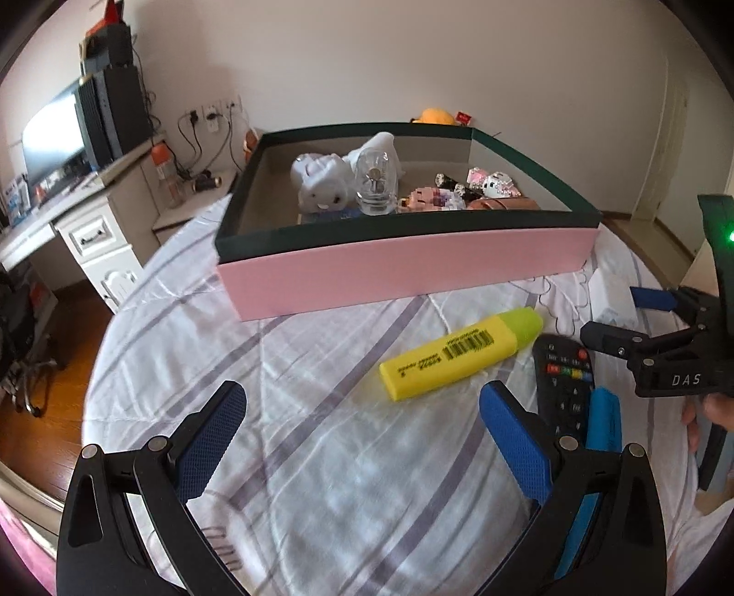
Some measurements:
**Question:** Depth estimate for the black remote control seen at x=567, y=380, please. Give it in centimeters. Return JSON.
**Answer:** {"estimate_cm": 11.9}

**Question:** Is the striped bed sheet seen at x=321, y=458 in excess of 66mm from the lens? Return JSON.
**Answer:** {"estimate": true}

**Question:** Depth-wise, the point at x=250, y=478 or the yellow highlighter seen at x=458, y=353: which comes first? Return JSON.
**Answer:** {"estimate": "point at x=250, y=478"}

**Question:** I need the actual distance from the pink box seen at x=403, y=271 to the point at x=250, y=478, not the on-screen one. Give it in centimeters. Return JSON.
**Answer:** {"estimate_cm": 13.3}

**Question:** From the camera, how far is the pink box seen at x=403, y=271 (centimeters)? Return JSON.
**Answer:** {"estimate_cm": 15.8}

